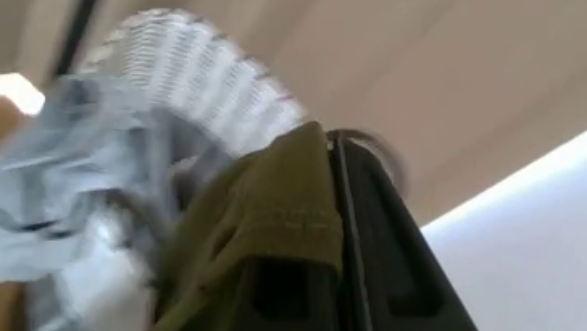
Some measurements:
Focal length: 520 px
Prompt: Checking: how far is the point at column 434, row 150 from my camera right now? Reply in plain English.
Response: Approximately 42.7 inches.

Prompt: Checking: how far is the point at column 220, row 107 from my camera right now? Reply in plain English.
Response: Approximately 27.5 inches.

Prompt: Checking: how far is the point at column 415, row 94 from my camera right now? Reply in plain English.
Response: Approximately 38.1 inches.

Prompt: Checking: how far is the point at column 457, row 263 from my camera right now? Reply in plain English.
Response: Approximately 39.7 inches.

Prompt: Checking: how far is the point at column 395, row 29 from my camera right now? Reply in plain English.
Response: Approximately 32.9 inches.

Prompt: Checking: how far is the point at column 23, row 58 from my camera right now? Reply in plain English.
Response: Approximately 34.6 inches.

